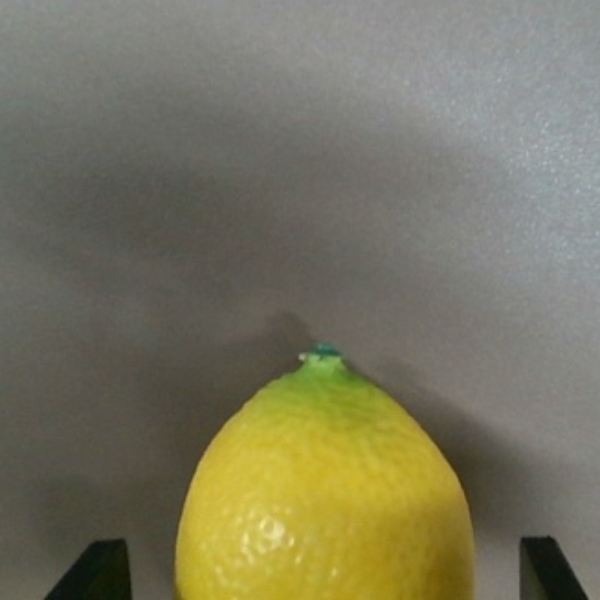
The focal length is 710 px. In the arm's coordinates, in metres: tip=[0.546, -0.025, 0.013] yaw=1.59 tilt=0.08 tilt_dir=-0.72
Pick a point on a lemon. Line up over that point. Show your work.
Lemon: pixel (327, 558)
Where the gripper would land: (326, 553)
Gap right in the picture ≈ 0.005 m
Gap up in the picture ≈ 0.022 m
Picture right, in the arm's axes = (cos(yaw), sin(yaw)) = (cos(1.59), sin(1.59)) = (-0.019, 1.000)
Picture up, in the arm's axes = (-sin(yaw), cos(yaw)) = (-1.000, -0.019)
Move = gap right × picture right + gap up × picture up = 0.005 × (-0.019, 1.000) + 0.022 × (-1.000, -0.019) = (-0.022, 0.005) m
Target = tip + move = (0.546, -0.025) + (-0.022, 0.005) = (0.524, -0.020) m
Distance to move = √((-0.022)² + 0.005²) = 0.023 m
Lined up before moving (within 0.02 m)? 0.023 ≥ 0.02, so no
